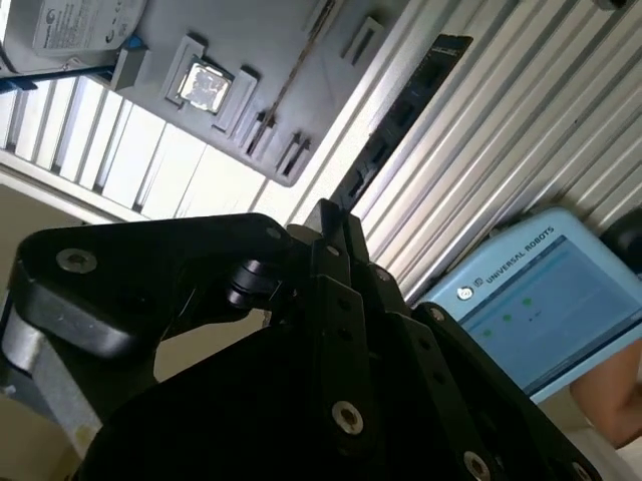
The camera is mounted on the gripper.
**Question:** Say the depth of the spot at column 299, row 77. Use cm. Answer in JSON.
**Answer:** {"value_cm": 32.8}

**Question:** Say the depth of the ram at column 401, row 111. Use cm. Answer in JSON.
**Answer:** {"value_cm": 14.7}

**Question:** Say the depth of the spot at column 373, row 28. Use cm. Answer in JSON.
**Answer:** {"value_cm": 29.5}

**Question:** Say the depth of the spot at column 207, row 95. Use cm. Answer in JSON.
**Answer:** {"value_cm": 32.8}

**Question:** Say the depth of the spot at column 342, row 58. Use cm. Answer in JSON.
**Answer:** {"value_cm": 32.2}

**Question:** Say the depth of the spot at column 500, row 218. Use cm. Answer in JSON.
**Answer:** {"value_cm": 40.4}

**Question:** what depth is the spot at column 379, row 116 at
Use cm. Answer in JSON.
**Answer:** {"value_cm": 35.4}

**Question:** Quick sanity check: the spot at column 129, row 160 more than 20 cm out from the camera? Answer in JSON.
**Answer:** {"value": true}

